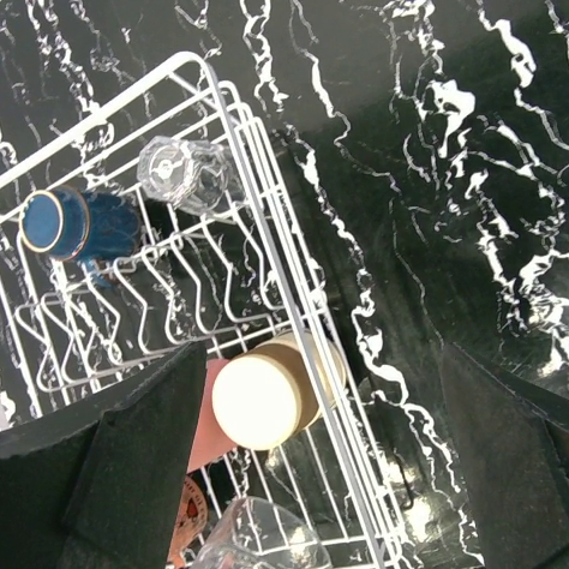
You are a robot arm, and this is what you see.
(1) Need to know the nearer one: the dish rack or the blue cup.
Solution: The blue cup.
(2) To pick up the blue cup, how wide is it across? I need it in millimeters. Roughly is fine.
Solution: ~59mm.
